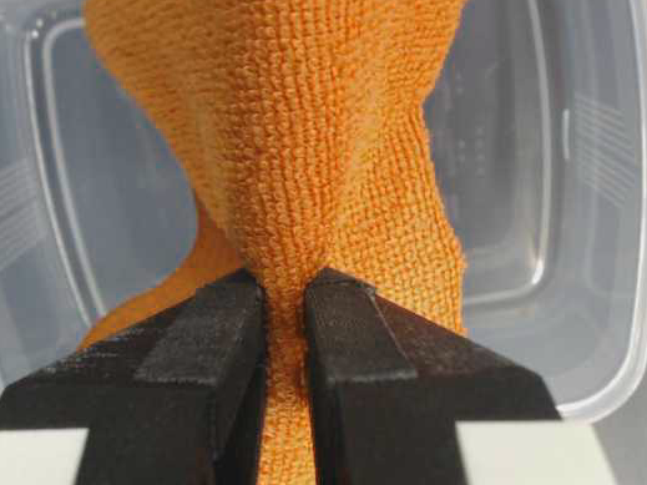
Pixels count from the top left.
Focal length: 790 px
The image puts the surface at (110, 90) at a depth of ten inches.
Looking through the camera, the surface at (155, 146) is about eleven inches away.
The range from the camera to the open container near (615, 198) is ten inches.
